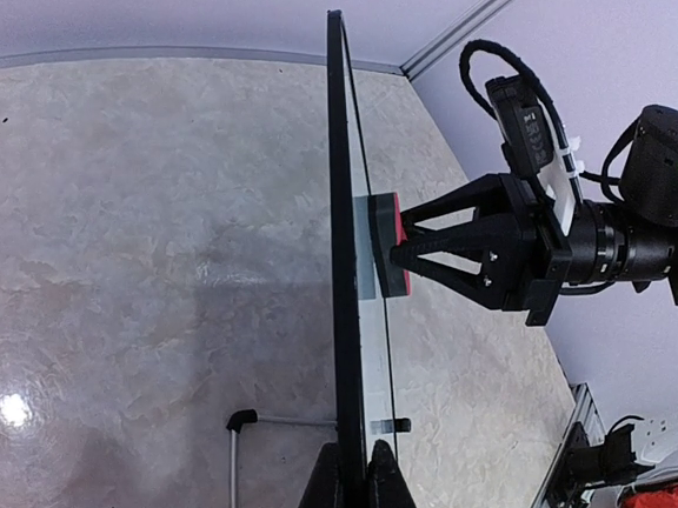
**Question:** What's the spatial distance between pixel 151,302 and pixel 396,282? Answer in cm.
**Answer:** about 18 cm

**Question:** Less than 70 cm from the camera: is that where pixel 396,282 is? True or false?
**Answer:** true

**Question:** How much depth separates pixel 288,395 from pixel 476,401? Answer in cm.
**Answer:** about 15 cm

**Question:** Tell me how far into the scene pixel 151,302 sits, measured from the camera. Answer in cm.
**Answer:** about 29 cm

**Question:** i need the depth for pixel 118,52
Answer in cm.
**Answer:** about 36 cm

**Question:** how far away is pixel 288,395 from pixel 118,52
Answer in cm.
**Answer:** about 38 cm

**Question:** Give the depth of pixel 158,371 relative to the camera. Answer in cm.
**Answer:** about 27 cm

**Question:** How much distance separates the camera from pixel 565,94? Answer in cm.
**Answer:** about 61 cm

